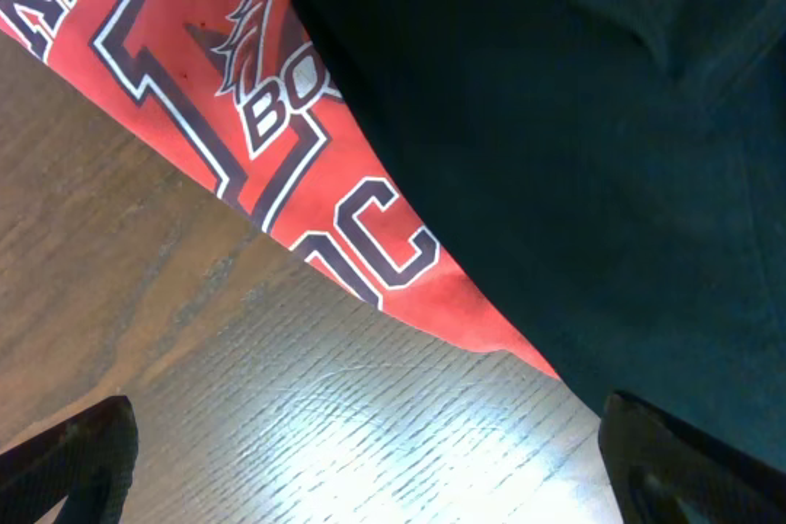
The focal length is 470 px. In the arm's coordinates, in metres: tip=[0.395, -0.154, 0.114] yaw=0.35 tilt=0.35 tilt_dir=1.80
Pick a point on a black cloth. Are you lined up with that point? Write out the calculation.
Black cloth: pixel (598, 131)
Spot straight below the gripper: (353, 314)
Error right in the picture ≈ 0.104 m
Error up in the picture ≈ 0.081 m
Picture right, in the arm's axes = (cos(yaw), sin(yaw)) = (cos(0.35), sin(0.35)) = (0.939, 0.343)
Picture up, in the arm's axes = (-sin(yaw), cos(yaw)) = (-0.343, 0.939)
Move = error right * picture right + error up * picture up = 0.104 * (0.939, 0.343) + 0.081 * (-0.343, 0.939) = (0.070, 0.112) m
New position = tip + move = (0.395, -0.154) + (0.070, 0.112) = (0.465, -0.042) m
Distance to move = sqrt(0.070^2 + 0.112^2) = 0.132 m
Lined up (within 0.02 m)? 0.132 >= 0.02, so no
